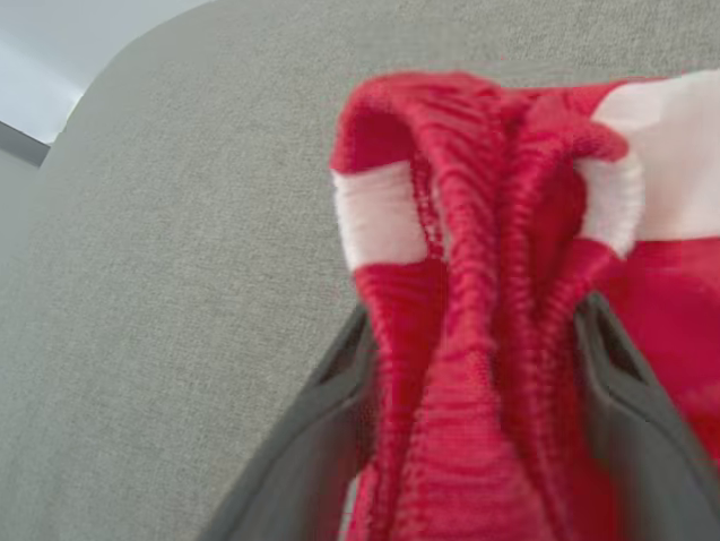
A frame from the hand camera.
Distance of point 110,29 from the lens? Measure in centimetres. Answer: 84.8 centimetres.
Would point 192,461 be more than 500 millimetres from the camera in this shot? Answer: No.
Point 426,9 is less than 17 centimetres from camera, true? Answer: No.
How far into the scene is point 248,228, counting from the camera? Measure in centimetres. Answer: 28.5 centimetres.
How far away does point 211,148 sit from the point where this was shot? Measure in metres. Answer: 0.356 metres.
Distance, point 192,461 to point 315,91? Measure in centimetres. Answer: 18.4 centimetres.
